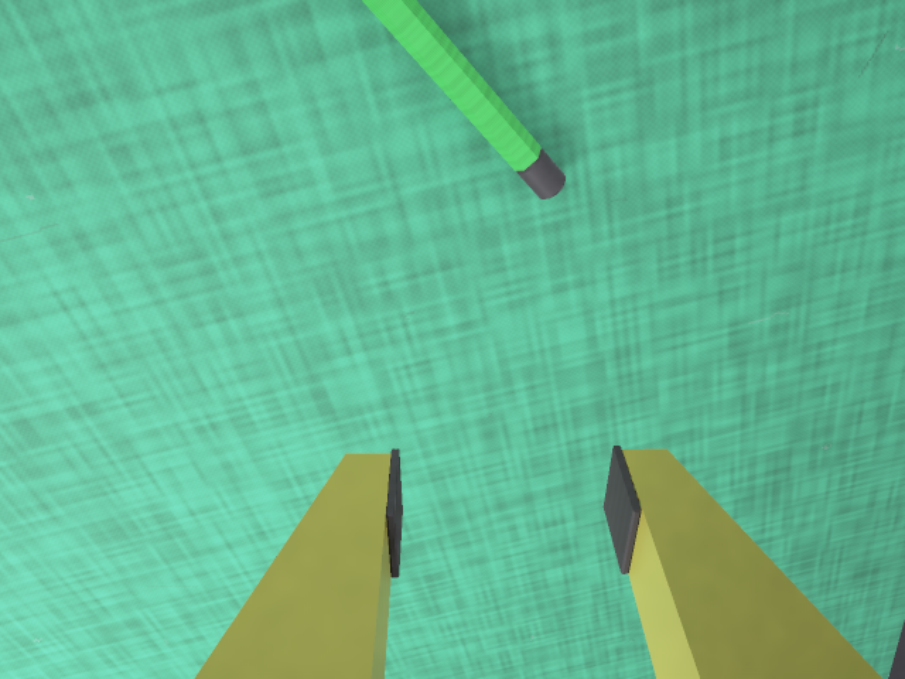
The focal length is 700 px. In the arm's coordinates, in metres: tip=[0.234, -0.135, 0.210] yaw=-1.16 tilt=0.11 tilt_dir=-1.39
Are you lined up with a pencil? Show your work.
Pencil: pixel (470, 92)
Going straight down, the gripper lands at: (434, 202)
Error right in the image ~ 0.009 m
Error up in the image ~ 0.034 m
Image right, in the arm's axes = (cos(yaw), sin(yaw)) = (cos(-1.16), sin(-1.16)) = (0.399, -0.917)
Image up, in the arm's axes = (-sin(yaw), cos(yaw)) = (0.917, 0.399)
Move = error right * image right + error up * image up = 0.009 * (0.399, -0.917) + 0.034 * (0.917, 0.399) = (0.035, 0.005) m
Goal = tip + move = (0.234, -0.135) + (0.035, 0.005) = (0.269, -0.130) m
Length of the move = sqrt(0.035**2 + 0.005**2) = 0.035 m
Lined up (within 0.02 m)? 0.035 >= 0.02, so no
